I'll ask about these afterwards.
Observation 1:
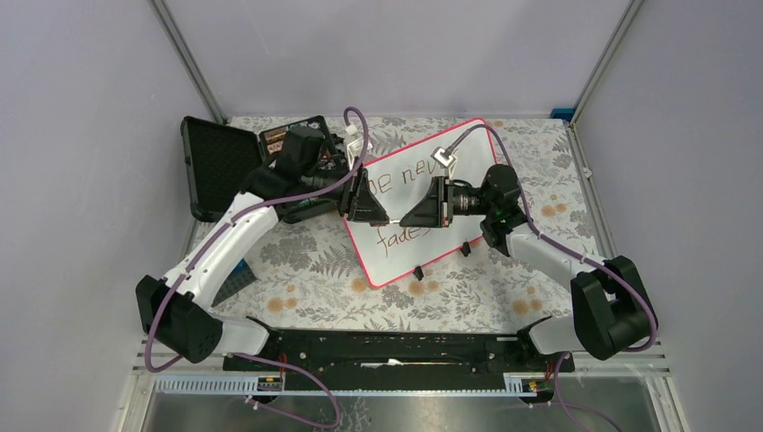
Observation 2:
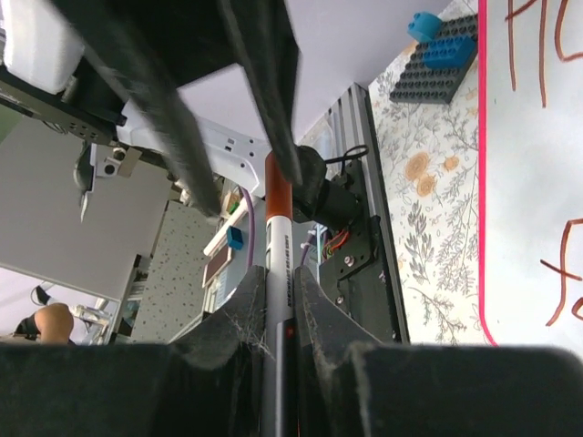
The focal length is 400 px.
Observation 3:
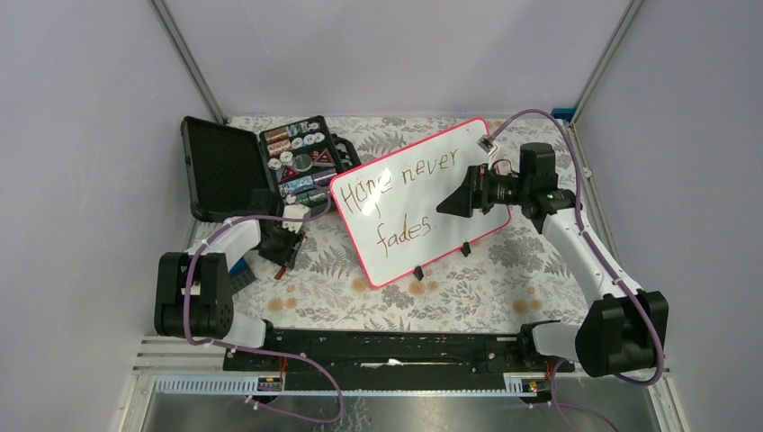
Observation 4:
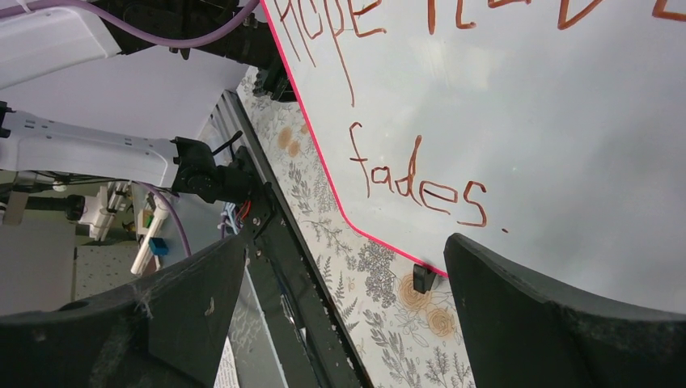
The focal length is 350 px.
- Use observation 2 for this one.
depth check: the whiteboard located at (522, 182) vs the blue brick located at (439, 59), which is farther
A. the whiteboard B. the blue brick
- B.
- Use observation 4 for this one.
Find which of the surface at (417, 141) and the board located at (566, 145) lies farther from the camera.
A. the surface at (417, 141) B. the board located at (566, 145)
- A.
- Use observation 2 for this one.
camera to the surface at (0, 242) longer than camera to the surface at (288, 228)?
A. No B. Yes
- B.
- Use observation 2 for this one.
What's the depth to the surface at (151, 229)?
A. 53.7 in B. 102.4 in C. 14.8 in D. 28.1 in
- B.
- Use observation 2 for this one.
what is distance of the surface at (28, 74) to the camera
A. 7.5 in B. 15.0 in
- B.
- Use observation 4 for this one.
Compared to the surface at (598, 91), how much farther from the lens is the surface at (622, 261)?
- 1.5 in
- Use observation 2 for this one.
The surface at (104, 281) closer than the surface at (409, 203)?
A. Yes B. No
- B.
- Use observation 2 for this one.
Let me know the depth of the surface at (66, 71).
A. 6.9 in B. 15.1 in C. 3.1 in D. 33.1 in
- B.
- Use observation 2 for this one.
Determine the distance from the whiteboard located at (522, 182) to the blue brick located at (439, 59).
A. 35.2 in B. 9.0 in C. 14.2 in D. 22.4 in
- C.
